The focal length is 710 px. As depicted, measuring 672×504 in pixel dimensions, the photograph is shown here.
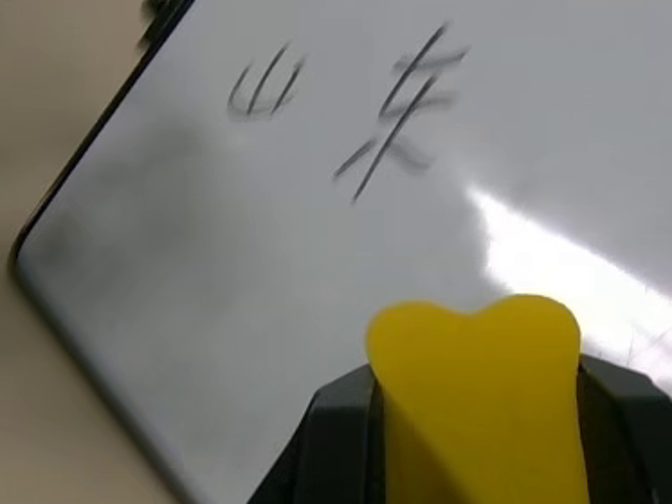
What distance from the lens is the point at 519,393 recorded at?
3.50 inches

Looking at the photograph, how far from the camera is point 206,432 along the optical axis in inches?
6.78

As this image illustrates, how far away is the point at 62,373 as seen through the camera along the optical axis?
8.83 inches

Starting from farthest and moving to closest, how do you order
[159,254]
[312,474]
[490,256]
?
[159,254]
[490,256]
[312,474]

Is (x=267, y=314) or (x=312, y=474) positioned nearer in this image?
(x=312, y=474)

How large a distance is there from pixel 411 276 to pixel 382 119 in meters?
0.04

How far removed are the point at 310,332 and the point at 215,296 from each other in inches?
1.33

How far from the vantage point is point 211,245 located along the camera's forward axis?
0.638 feet

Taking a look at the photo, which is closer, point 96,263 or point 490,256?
point 490,256

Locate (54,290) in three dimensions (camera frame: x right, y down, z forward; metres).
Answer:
(-0.086, 0.012, 0.227)

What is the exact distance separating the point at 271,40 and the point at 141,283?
7.9cm

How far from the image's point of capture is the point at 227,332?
180mm

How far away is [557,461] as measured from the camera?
8.3cm

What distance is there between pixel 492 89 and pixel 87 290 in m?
0.13

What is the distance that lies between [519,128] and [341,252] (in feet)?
0.16

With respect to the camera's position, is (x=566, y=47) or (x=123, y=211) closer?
(x=566, y=47)

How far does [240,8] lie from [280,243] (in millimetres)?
87

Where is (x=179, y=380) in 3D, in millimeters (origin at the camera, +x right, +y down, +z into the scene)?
(-40, 33, 183)

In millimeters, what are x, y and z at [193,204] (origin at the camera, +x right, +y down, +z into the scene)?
(-39, -13, 204)

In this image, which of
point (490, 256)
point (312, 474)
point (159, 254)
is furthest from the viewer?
point (159, 254)

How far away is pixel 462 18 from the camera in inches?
6.92

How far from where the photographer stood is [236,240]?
0.19 m

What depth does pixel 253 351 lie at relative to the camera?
0.566 feet
